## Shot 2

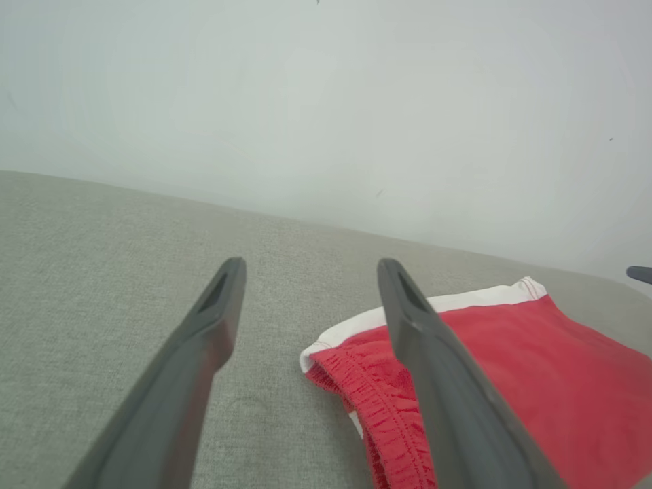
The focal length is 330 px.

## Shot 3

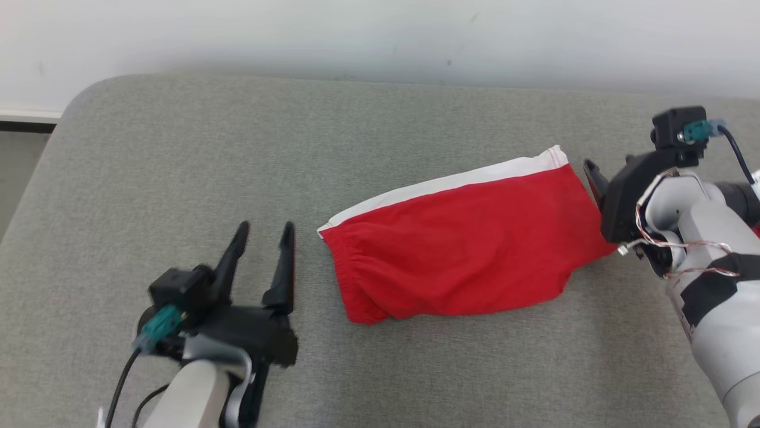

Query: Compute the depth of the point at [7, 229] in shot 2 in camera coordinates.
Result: approximately 24.8 cm
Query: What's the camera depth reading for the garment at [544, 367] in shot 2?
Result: approximately 27.2 cm
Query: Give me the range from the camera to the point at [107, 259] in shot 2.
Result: approximately 25.0 cm
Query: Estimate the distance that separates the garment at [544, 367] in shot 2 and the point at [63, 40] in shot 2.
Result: approximately 66.4 cm
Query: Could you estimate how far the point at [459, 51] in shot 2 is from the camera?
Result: approximately 50.7 cm
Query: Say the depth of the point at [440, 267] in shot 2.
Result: approximately 41.1 cm
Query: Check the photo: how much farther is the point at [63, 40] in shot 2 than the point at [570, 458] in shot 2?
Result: approximately 20.0 cm
